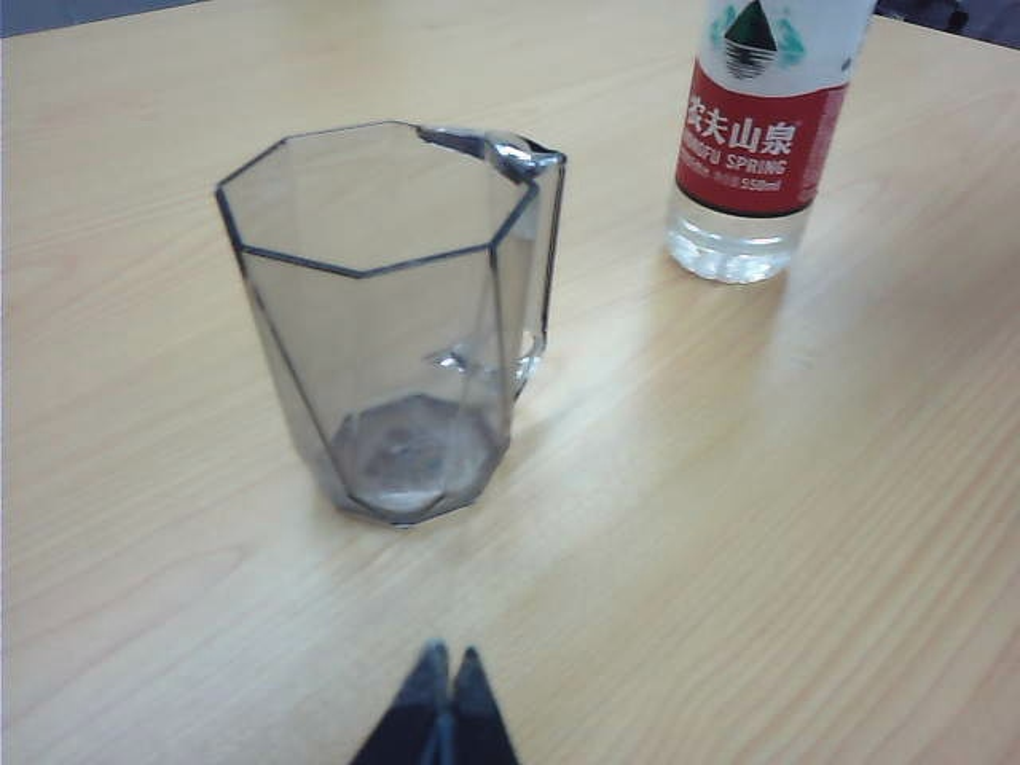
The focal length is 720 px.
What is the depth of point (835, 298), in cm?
33.2
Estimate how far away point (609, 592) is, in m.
0.217
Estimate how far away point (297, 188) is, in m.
0.205
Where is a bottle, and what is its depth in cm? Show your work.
Pixel: (773, 64)
Opposite edges: (683, 117), (827, 147)
Span in the image = sqrt((827 - 683)**2 + (147 - 117)**2) = 147 px
True span ~ 6.1 cm
Distance from the camera = focal length * true span / span in the image = 720 * 6.1 / 147 = 29.9 cm
